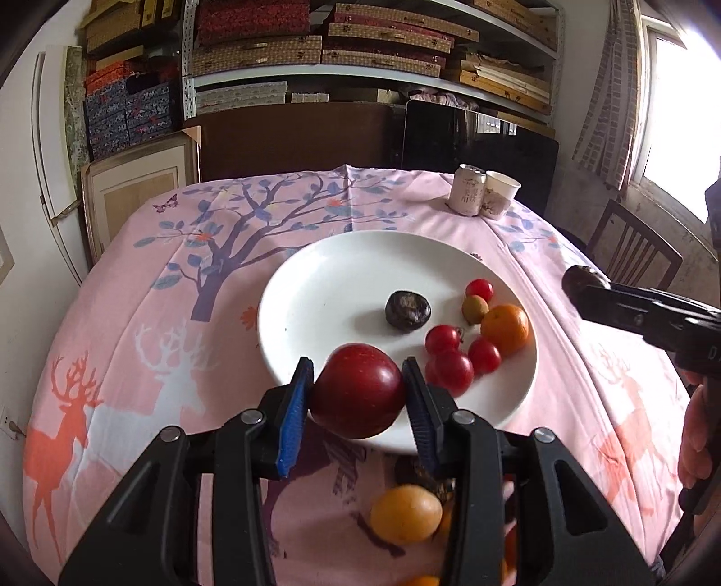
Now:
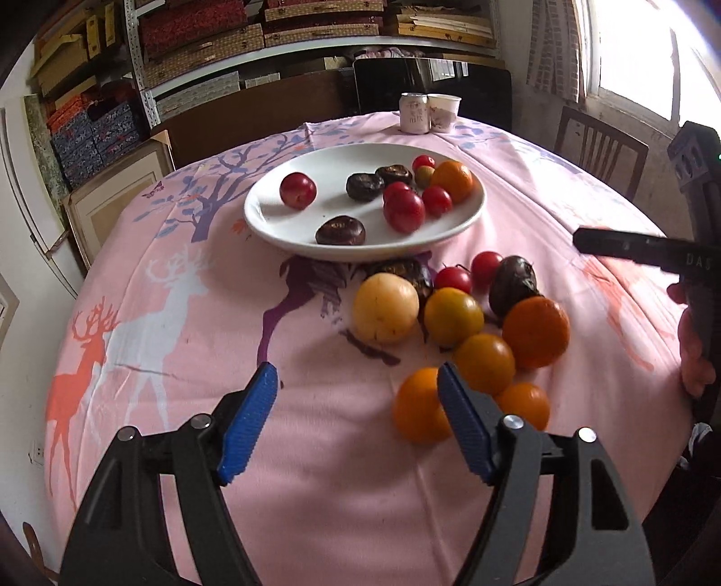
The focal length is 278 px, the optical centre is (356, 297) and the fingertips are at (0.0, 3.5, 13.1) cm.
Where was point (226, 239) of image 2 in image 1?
[232, 333]
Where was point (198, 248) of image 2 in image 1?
[197, 331]
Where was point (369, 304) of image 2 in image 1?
[393, 523]
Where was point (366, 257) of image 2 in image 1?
[394, 450]
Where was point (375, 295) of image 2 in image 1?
[401, 512]
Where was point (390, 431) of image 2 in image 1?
out of view
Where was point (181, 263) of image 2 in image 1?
[176, 347]
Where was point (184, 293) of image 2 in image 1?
[177, 399]
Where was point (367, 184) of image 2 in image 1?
[412, 313]
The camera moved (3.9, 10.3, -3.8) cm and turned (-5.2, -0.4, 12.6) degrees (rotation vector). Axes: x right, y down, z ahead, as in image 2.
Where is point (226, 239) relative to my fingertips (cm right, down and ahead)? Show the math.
Match in image 1: (232, 333)
Lens distortion: too large to triangulate
Depth by eye ~ 28.6 cm
Right of the camera ~ -14.8 cm
Down from the camera ~ -6.5 cm
Offset = (right, down, depth) - fingertips = (-14.8, -6.5, 28.6) - (0.0, 3.5, 13.1) = (-14.8, -10.0, 15.5) cm
Is that point where the fingertips would close? no
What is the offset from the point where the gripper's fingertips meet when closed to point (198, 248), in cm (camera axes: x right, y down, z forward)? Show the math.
Match in image 1: (197, 331)
Lens distortion: too large to triangulate
Depth by eye ~ 28.2 cm
Right of the camera ~ -18.5 cm
Down from the camera ~ -5.7 cm
Offset = (right, down, depth) - fingertips = (-18.5, -5.7, 28.2) - (0.0, 3.5, 13.1) = (-18.5, -9.2, 15.1) cm
Is that point where the fingertips would close? no
